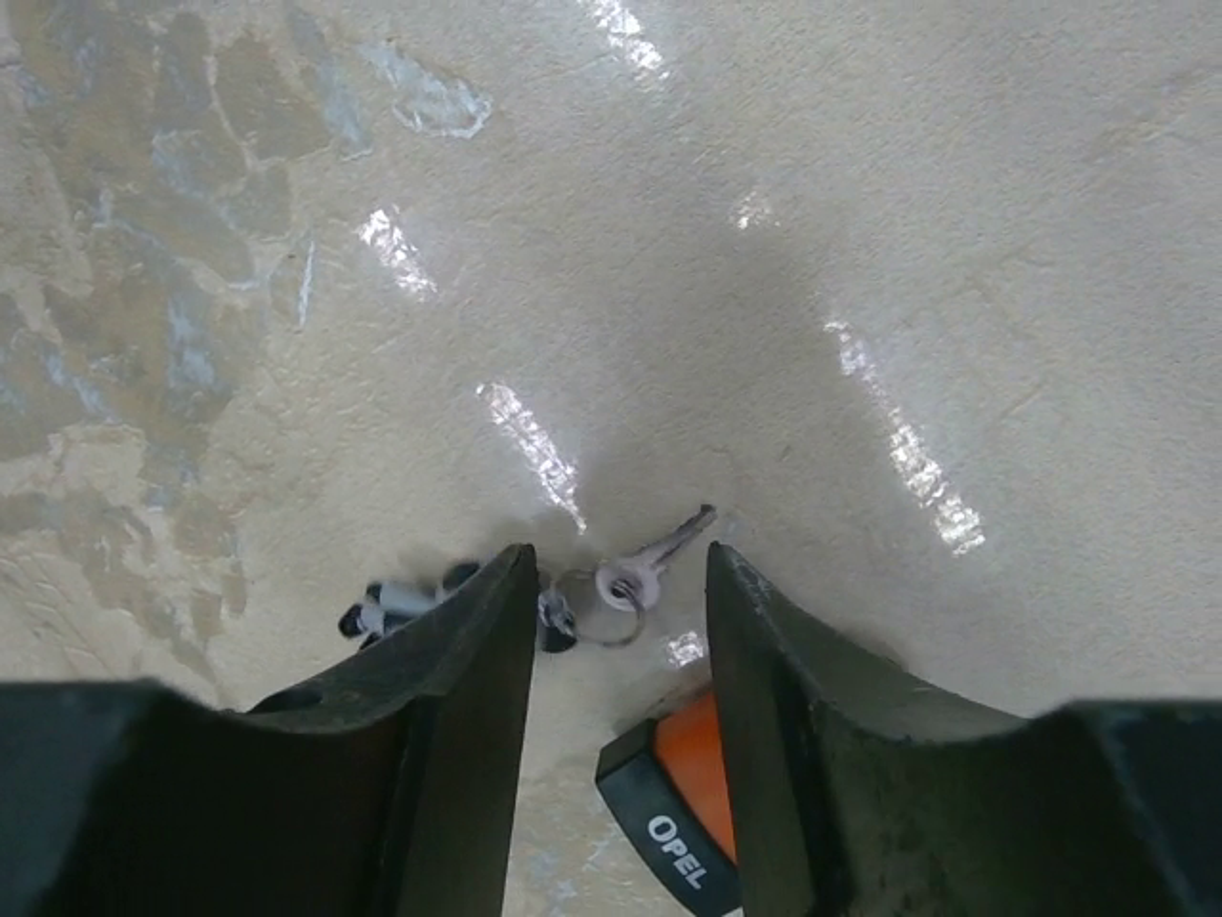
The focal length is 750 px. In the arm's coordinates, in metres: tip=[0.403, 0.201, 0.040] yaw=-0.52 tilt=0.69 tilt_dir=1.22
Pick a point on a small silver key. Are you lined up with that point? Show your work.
Small silver key: pixel (657, 558)
Spot straight below the gripper: (635, 524)
Gap right in the picture: about 0.005 m
Gap up in the picture: about -0.009 m
Picture right, in the arm's axes = (cos(yaw), sin(yaw)) = (cos(-0.52), sin(-0.52)) = (0.868, -0.497)
Picture up, in the arm's axes = (-sin(yaw), cos(yaw)) = (0.497, 0.868)
Move = gap right * picture right + gap up * picture up = 0.005 * (0.868, -0.497) + (-0.009) * (0.497, 0.868) = (0.000, -0.010) m
Goal = tip + move = (0.403, 0.201) + (0.000, -0.010) = (0.403, 0.191) m
Distance to move = sqrt(0.000^2 + (-0.010)^2) = 0.010 m
Lined up (within 0.02 m)? 0.010 < 0.02, so yes
